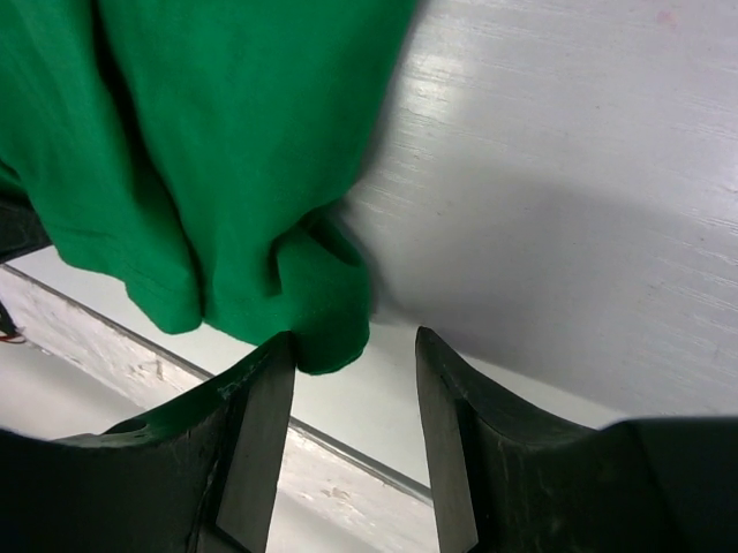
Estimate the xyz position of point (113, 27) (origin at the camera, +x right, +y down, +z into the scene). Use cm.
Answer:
(-6.9, -6.8, 12.1)

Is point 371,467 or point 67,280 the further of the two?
point 67,280

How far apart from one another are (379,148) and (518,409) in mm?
72

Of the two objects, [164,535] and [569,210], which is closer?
[164,535]

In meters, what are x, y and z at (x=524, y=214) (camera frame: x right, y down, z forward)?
(0.037, -0.016, 0.109)

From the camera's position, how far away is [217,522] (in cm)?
7.4

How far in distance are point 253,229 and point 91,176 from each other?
0.082 metres

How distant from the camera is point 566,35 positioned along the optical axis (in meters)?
0.085

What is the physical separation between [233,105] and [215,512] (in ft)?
0.299

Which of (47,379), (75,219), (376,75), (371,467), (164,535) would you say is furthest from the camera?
(47,379)

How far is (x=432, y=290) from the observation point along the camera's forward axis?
137mm

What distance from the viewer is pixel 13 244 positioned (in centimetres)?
20.3

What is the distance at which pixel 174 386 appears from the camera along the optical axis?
27.5 centimetres

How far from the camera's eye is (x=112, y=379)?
327mm

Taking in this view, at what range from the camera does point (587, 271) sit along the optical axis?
110mm

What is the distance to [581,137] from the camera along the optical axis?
0.094 m

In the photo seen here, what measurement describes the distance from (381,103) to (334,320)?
6.5 centimetres

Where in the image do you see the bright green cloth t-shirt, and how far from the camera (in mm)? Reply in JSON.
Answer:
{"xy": [206, 150], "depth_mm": 131}
